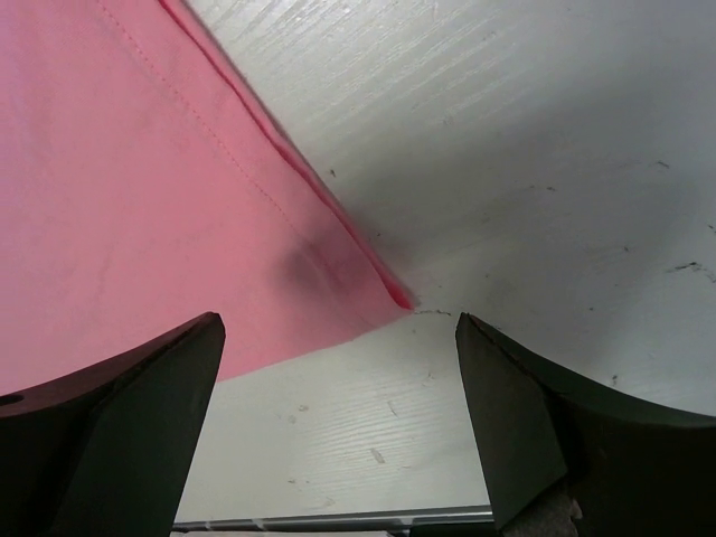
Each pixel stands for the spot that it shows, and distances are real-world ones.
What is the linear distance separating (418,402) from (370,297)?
67 mm

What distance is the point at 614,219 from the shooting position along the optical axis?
0.432 feet

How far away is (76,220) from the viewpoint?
0.613 feet

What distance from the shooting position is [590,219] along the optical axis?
13.4 cm

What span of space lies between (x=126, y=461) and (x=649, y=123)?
148 mm

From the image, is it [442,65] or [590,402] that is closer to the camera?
[590,402]

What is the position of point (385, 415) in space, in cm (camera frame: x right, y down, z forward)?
(1.4, 7.1, 22.0)

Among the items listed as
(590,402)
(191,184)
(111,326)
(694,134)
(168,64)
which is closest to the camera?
(590,402)

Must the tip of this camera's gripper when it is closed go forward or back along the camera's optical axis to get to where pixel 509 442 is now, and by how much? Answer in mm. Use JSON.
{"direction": "back", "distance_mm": 50}

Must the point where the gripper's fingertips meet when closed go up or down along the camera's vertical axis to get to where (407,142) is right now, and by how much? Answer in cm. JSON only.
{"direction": "up", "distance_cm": 5.7}

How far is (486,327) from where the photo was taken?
0.13 metres

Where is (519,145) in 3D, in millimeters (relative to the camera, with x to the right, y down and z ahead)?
(46, -37, 126)

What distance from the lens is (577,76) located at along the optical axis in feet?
0.37

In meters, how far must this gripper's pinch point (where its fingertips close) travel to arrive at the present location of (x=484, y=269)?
0.05

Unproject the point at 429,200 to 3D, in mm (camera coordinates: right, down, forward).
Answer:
(23, -24, 143)

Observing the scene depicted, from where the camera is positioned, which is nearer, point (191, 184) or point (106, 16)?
point (106, 16)

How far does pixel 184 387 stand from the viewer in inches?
4.55

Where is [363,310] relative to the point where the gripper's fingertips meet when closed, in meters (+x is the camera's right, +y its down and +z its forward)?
(0.008, -0.002, 0.029)

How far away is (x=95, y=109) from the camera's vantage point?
0.495 ft

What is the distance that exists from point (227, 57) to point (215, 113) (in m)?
0.02

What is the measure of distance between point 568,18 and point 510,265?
7.4 centimetres

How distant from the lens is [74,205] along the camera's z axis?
7.14 inches

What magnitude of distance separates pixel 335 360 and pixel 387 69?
5.03 inches

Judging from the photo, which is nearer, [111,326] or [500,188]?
[500,188]

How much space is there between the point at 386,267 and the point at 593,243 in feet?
0.23

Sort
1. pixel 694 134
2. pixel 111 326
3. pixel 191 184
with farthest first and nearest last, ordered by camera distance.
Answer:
pixel 111 326 → pixel 191 184 → pixel 694 134

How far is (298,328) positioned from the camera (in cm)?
19.5
